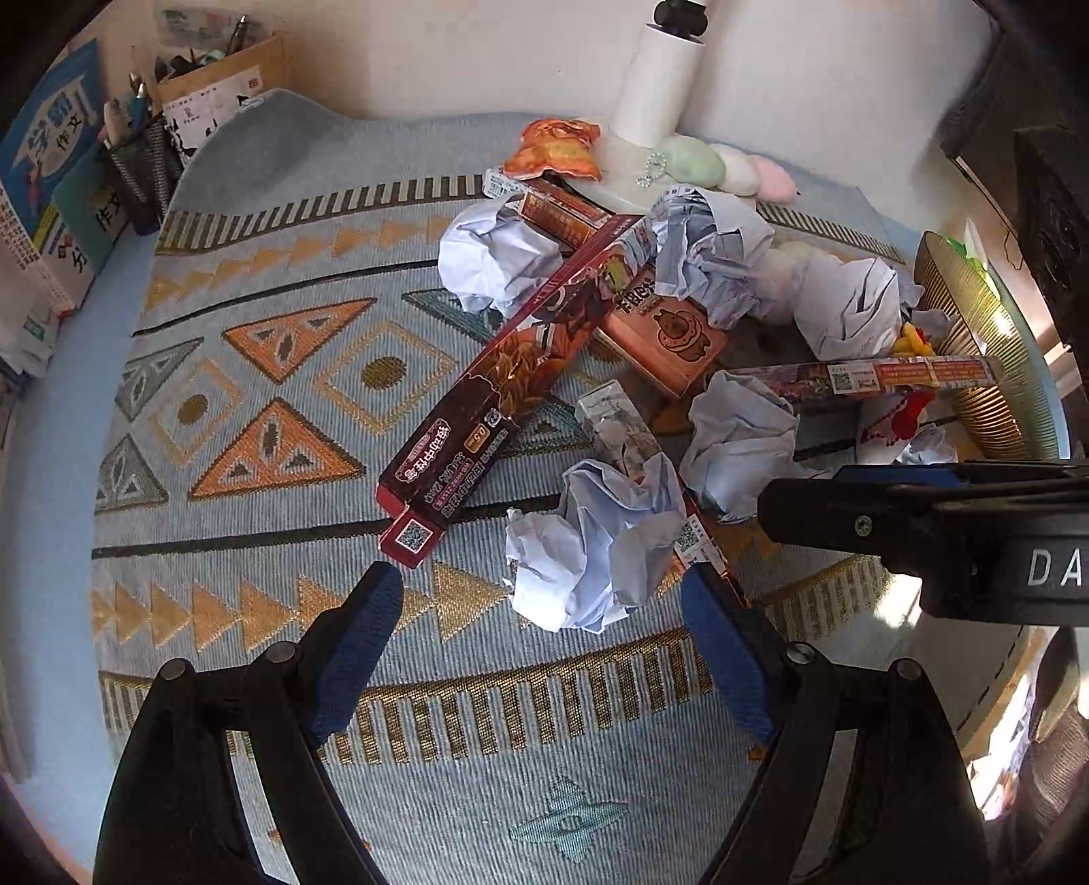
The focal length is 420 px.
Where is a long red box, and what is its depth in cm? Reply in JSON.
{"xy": [497, 382], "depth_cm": 14.1}
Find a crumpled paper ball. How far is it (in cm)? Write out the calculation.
Pixel: (593, 545)
Edges: (504, 552), (677, 541)
Span in the image = √((677 - 504)² + (552 - 541)²) = 173 px
Physical span ≈ 4.5 cm
Distance = focal length × physical span / span in the image = 420 × 4.5 / 173 = 10.9 cm
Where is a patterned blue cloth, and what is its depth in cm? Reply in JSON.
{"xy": [273, 259], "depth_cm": 18.3}
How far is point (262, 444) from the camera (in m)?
0.147
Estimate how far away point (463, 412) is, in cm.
13.9
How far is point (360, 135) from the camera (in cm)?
23.2
